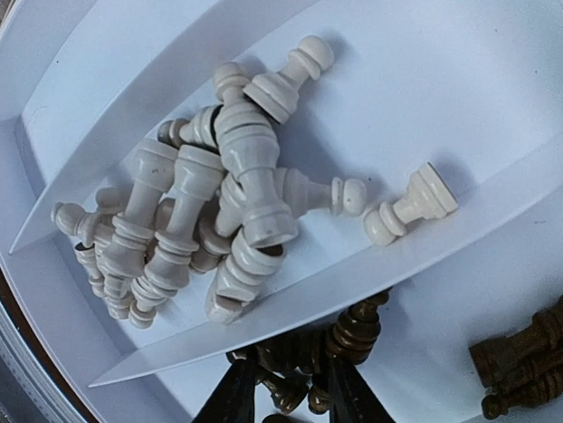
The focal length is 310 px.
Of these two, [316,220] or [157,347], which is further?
[157,347]

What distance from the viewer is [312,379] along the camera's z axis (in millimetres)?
99

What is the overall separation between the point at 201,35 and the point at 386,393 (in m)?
0.14

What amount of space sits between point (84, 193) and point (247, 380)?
10.6 centimetres

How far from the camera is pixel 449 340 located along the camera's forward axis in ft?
0.31

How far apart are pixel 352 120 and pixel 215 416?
9.0cm

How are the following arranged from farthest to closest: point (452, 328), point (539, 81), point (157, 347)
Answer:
point (157, 347) > point (452, 328) > point (539, 81)

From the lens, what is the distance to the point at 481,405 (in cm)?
9.2

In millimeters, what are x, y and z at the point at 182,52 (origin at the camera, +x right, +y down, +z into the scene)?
(-28, -44, 75)

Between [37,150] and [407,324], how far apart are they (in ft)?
0.66

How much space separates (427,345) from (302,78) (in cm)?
10.2

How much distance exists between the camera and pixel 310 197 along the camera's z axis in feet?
0.29

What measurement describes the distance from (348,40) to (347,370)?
0.329ft

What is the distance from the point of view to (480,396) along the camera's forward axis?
0.313ft

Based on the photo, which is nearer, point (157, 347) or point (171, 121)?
point (171, 121)

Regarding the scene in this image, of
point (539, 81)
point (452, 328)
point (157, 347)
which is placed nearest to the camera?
point (539, 81)

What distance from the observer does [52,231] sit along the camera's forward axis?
13.2 cm

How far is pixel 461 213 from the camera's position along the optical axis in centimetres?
7.4

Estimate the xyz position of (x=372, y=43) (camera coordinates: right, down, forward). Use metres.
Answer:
(0.028, -0.052, 0.082)

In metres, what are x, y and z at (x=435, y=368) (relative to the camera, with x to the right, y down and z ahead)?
(0.060, 0.061, 0.099)

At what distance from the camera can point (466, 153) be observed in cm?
8.2

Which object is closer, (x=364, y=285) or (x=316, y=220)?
(x=364, y=285)

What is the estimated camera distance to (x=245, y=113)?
0.262 ft
